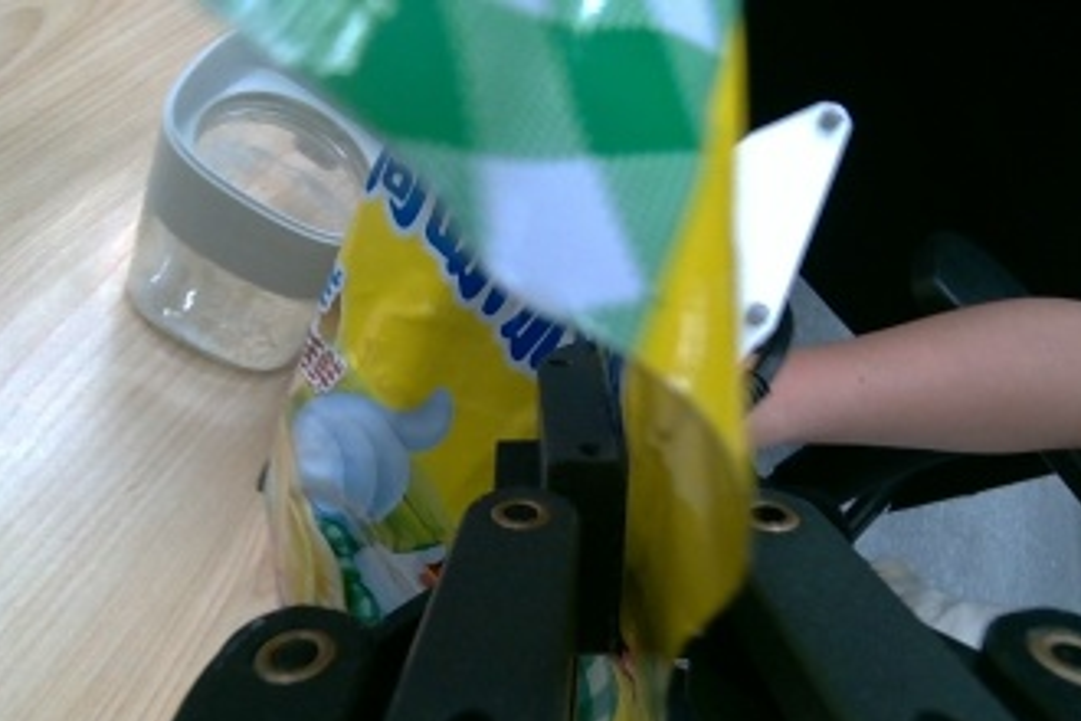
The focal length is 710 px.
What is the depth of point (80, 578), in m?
0.235
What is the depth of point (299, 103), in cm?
25.3
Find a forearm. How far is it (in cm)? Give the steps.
Pixel: (1017, 375)
Endpoints: (985, 450), (1001, 303)
Apparent size = √((1001 - 985)² + (450 - 303)²) = 148 px
Real size ≈ 7.1 cm
Distance = focal length · real size / apparent size = 710 · 7.1 / 148 = 34.1 cm
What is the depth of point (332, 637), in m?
0.062
